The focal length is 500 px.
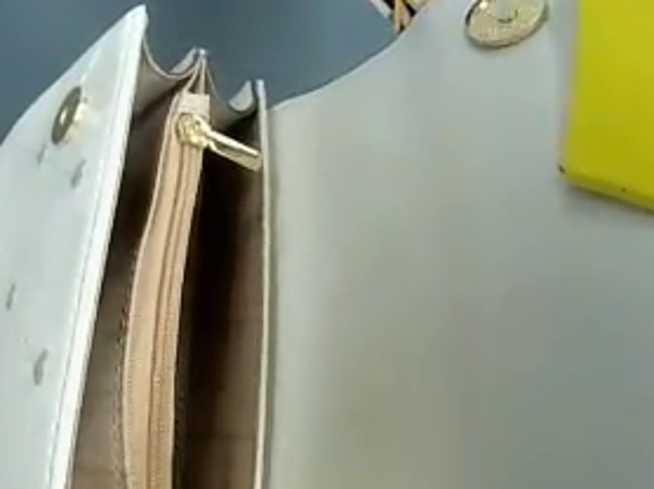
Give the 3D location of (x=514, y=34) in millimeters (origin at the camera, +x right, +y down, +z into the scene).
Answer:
(38, -42, 87)

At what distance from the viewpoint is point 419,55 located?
112 millimetres

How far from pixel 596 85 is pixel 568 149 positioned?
0.011 m

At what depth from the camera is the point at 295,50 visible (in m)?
0.426

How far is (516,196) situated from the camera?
8.1 centimetres

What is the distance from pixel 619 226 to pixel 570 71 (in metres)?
0.026

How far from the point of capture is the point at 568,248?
7.0 cm

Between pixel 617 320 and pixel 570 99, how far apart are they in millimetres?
33

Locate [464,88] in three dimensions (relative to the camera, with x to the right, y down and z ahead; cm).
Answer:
(2.9, -3.2, 9.5)

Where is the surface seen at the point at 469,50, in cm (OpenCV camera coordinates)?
(3.1, -4.1, 9.6)

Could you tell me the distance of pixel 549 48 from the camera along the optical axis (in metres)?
0.080

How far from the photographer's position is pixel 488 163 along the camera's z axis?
8.7 centimetres

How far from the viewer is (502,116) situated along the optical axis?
0.282 ft

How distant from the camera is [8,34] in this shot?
0.688ft

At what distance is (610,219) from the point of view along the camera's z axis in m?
0.064
